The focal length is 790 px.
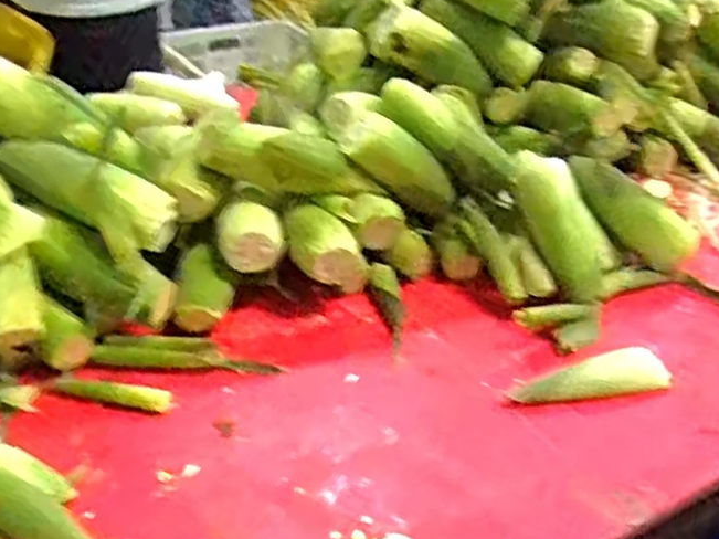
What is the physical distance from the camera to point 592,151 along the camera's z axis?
104.1 cm

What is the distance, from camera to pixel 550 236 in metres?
0.963

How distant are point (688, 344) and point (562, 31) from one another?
0.464 metres

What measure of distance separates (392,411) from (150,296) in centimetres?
27.8

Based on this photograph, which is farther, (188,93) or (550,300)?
(188,93)

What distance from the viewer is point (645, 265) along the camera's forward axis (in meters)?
1.005

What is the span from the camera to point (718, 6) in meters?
1.225

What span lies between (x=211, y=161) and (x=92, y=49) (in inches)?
36.85

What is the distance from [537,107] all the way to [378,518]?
0.659 m

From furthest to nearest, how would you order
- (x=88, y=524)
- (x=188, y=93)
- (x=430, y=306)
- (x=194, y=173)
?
(x=188, y=93), (x=430, y=306), (x=194, y=173), (x=88, y=524)

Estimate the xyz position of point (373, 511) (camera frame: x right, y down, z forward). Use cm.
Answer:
(1.3, 21.2, 70.0)

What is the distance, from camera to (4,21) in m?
1.525

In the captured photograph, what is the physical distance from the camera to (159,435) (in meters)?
0.762

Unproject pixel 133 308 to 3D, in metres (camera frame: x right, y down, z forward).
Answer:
(-0.235, 0.040, 0.838)

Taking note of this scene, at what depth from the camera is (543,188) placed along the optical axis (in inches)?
38.74

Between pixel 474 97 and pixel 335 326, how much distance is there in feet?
1.268

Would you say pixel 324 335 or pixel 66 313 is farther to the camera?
pixel 324 335

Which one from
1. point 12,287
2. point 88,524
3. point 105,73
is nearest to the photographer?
point 88,524

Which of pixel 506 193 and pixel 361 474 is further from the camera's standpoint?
pixel 506 193

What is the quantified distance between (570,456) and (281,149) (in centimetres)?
44.2

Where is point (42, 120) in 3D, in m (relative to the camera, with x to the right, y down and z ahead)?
(-0.336, -0.158, 0.852)

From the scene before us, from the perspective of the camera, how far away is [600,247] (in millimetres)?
990

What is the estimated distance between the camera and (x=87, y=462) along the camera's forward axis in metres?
0.735
